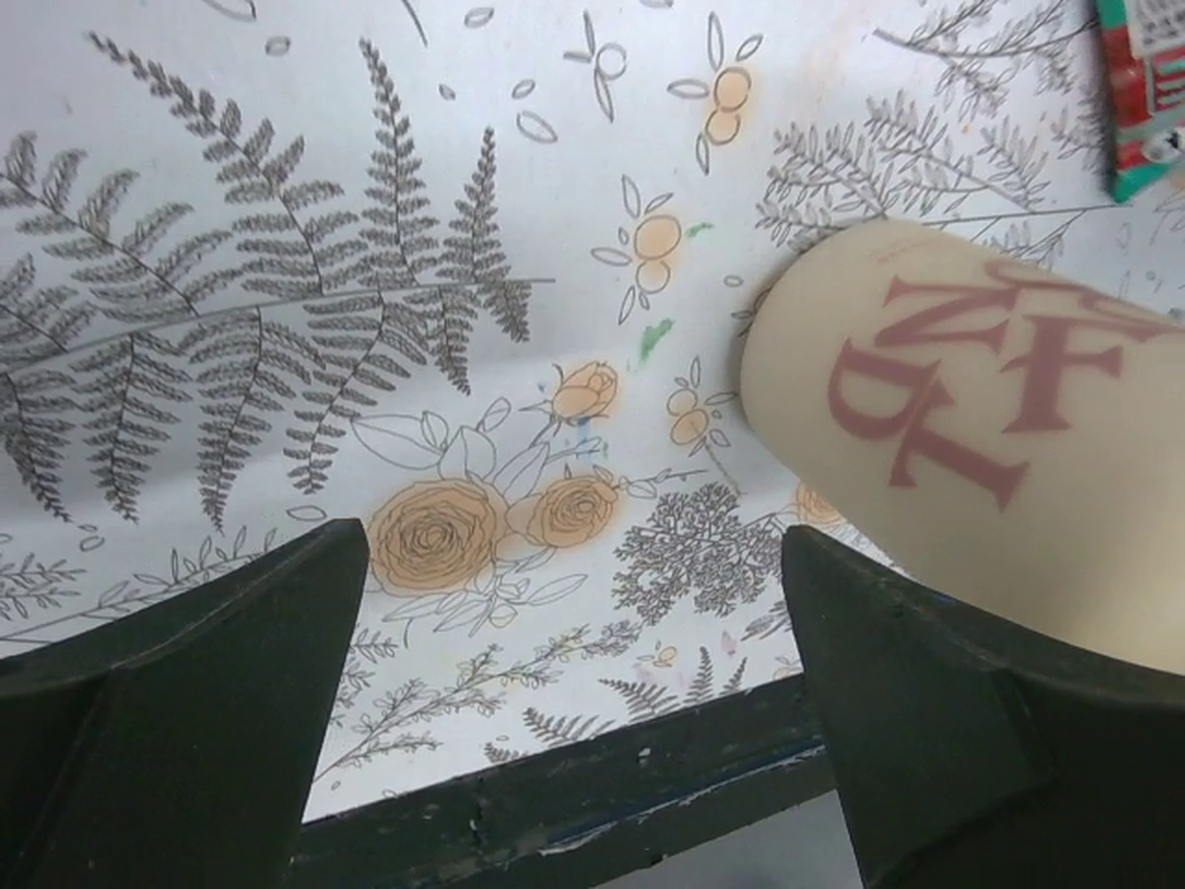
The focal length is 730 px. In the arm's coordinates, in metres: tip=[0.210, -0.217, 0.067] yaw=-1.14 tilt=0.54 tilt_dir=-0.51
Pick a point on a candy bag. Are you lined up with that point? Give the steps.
Candy bag: at (1154, 149)
Where the gripper would land: (488, 425)
Offset right in the image ≈ 0.213 m
Offset up in the image ≈ 0.055 m
Image right, in the arm's axes = (cos(yaw), sin(yaw)) = (cos(-1.14), sin(-1.14)) = (0.418, -0.909)
Image up, in the arm's axes = (-sin(yaw), cos(yaw)) = (0.909, 0.418)
Move = offset right · image right + offset up · image up = 0.213 · (0.418, -0.909) + 0.055 · (0.909, 0.418) = (0.139, -0.171) m
Goal = tip + move = (0.210, -0.217) + (0.139, -0.171) = (0.349, -0.388) m
Distance to move = √(0.139² + (-0.171)²) = 0.220 m
Lined up (within 0.02 m)? 0.220 ≥ 0.02, so no
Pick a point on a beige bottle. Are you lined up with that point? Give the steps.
Beige bottle: at (985, 408)
Where the gripper would land: (488, 425)
Offset right in the image ≈ 0.076 m
Offset up in the image ≈ 0.027 m
Image right, in the arm's axes = (cos(yaw), sin(yaw)) = (cos(-1.14), sin(-1.14)) = (0.418, -0.909)
Image up, in the arm's axes = (-sin(yaw), cos(yaw)) = (0.909, 0.418)
Move = offset right · image right + offset up · image up = 0.076 · (0.418, -0.909) + 0.027 · (0.909, 0.418) = (0.056, -0.058) m
Goal = tip + move = (0.210, -0.217) + (0.056, -0.058) = (0.266, -0.275) m
Distance to move = √(0.056² + (-0.058)²) = 0.081 m
Lined up (within 0.02 m)? 0.081 ≥ 0.02, so no
